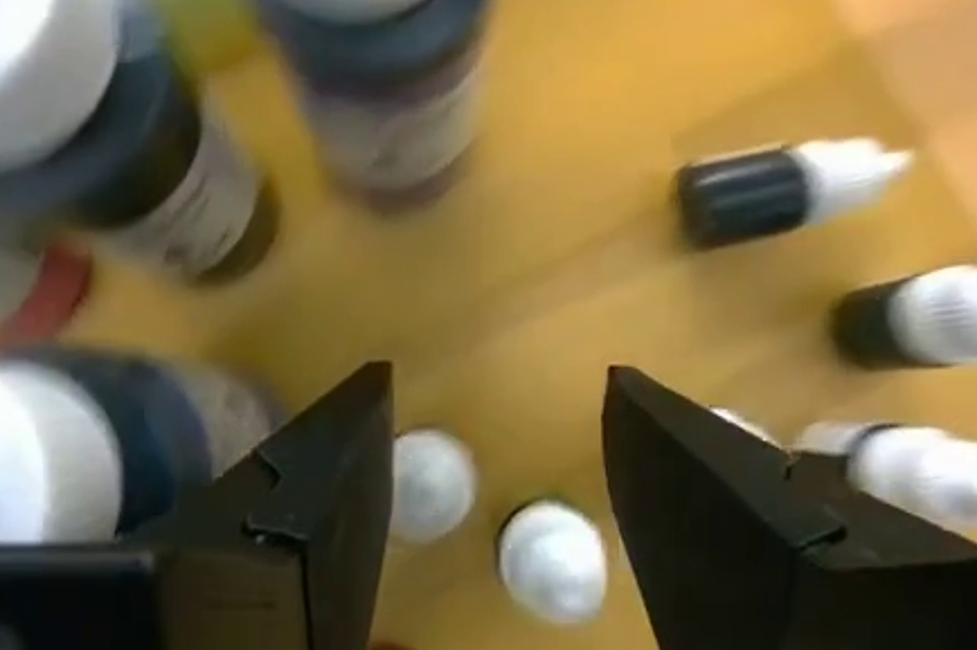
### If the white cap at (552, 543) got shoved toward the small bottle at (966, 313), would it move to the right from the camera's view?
yes

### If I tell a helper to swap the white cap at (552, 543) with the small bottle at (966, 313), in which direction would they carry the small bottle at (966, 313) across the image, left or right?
left

